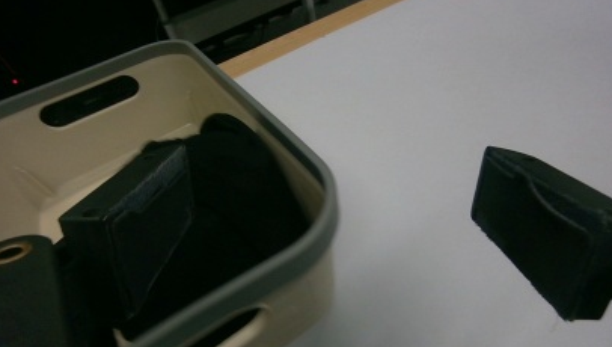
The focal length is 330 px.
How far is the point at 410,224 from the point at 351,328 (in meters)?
0.080

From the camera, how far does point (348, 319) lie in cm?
18.7

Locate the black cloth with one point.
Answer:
(243, 196)

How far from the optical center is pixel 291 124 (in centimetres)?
32.5

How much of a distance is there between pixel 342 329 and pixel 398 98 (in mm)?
228

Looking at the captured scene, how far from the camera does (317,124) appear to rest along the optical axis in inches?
12.53

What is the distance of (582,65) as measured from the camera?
1.024ft

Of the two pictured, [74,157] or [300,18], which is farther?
[300,18]

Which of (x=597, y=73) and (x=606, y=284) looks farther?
(x=597, y=73)

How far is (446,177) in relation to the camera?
24.5 cm

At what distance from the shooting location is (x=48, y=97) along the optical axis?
10.86 inches

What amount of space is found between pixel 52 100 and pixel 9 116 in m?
0.032

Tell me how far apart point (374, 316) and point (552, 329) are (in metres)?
0.090

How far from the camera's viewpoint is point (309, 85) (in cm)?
37.2

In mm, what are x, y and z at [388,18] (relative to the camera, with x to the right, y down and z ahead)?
(117, -220, 462)

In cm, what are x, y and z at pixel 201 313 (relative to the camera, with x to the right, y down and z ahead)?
(-3.9, 5.1, 12.1)

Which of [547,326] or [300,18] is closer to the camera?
[547,326]

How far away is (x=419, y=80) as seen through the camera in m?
0.341
